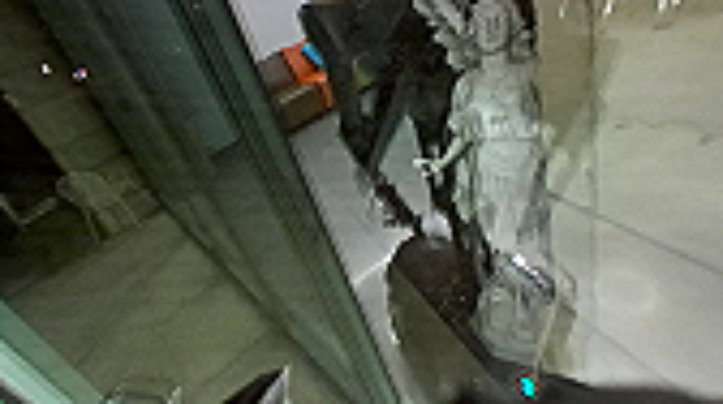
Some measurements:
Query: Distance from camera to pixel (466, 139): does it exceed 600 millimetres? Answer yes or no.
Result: Yes.
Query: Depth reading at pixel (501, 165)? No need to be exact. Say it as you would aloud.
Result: Nine hundred seventy-eight millimetres.
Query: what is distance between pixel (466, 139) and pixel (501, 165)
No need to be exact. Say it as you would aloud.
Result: One hundred eight millimetres.
